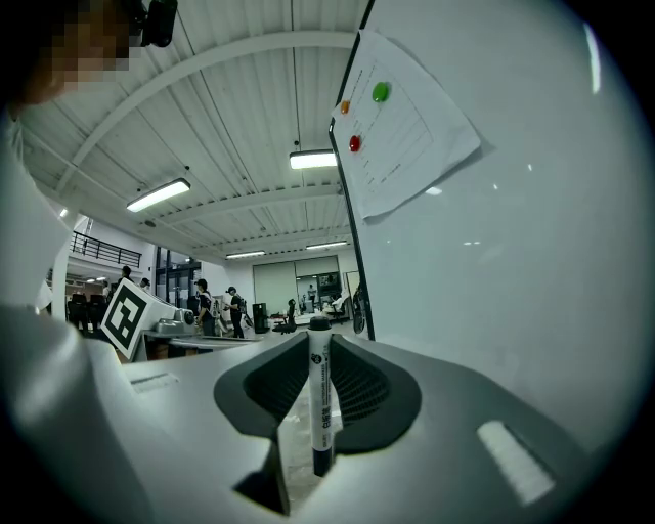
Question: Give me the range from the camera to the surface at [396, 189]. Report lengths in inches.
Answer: Approximately 6.5 in.

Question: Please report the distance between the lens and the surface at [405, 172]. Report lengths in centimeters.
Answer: Approximately 14.5 cm.

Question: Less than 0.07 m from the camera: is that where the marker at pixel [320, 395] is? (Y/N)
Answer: N.

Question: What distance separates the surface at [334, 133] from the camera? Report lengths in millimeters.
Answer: Approximately 327 mm.

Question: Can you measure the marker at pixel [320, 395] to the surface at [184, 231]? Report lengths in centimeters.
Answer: Approximately 396.8 cm.

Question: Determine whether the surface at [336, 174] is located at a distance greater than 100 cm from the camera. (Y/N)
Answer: Y.

